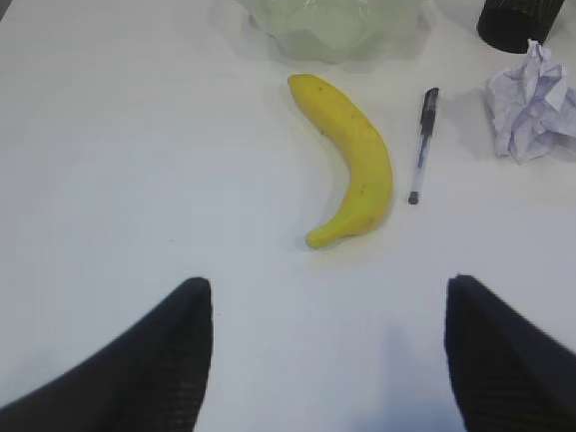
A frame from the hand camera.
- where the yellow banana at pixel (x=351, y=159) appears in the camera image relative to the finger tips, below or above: above
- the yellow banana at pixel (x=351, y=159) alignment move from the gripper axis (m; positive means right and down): [+0.023, +0.059]
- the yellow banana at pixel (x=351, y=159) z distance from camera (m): 0.419
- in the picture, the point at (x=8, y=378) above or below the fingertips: below
